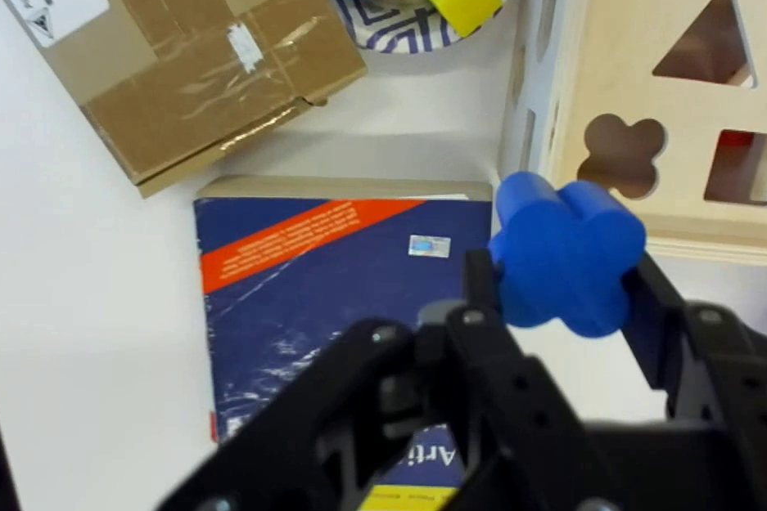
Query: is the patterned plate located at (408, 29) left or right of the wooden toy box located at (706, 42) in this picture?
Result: Left
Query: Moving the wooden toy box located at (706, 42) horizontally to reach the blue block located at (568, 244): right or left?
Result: Left
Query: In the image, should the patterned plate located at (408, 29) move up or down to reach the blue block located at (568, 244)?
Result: Down
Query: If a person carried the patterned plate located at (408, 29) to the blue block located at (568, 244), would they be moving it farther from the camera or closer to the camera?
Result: Closer
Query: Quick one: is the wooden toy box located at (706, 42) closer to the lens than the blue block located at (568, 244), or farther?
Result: Farther
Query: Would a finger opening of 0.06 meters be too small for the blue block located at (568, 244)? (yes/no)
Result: No
